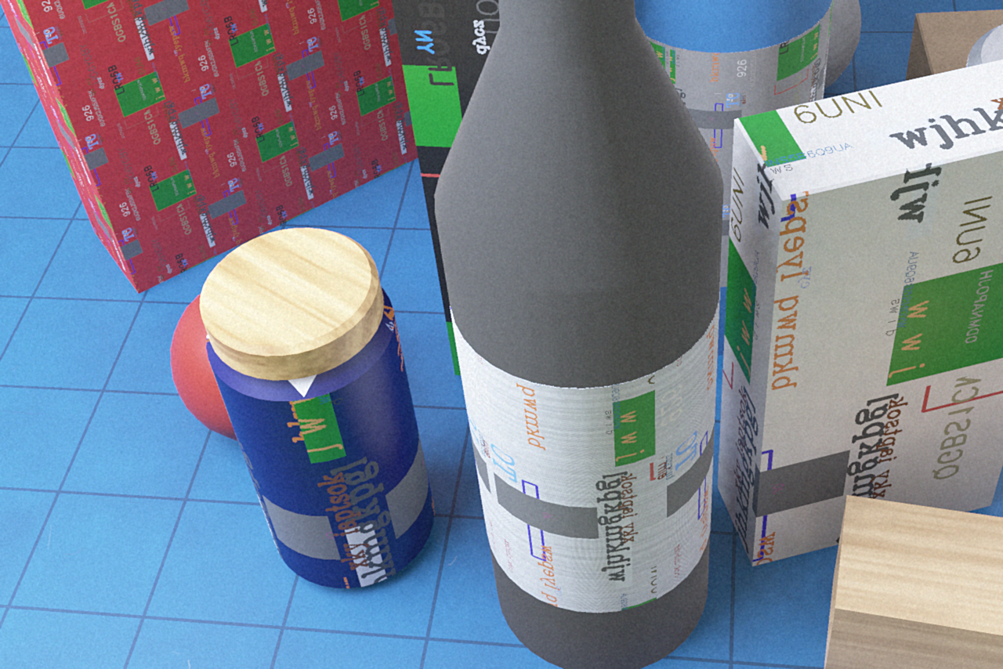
Can you tell how far the jar at (320, 403) is from the camera (centimetres)? Just the number.
Answer:
42.2
How far back from the lens is the box at (863, 309) (centimetres)? Just the number.
Answer:
40.6
What is the direct line distance between the box at (863, 309) and point (869, 515) (centimetres)? Just the number.
Answer:
7.9
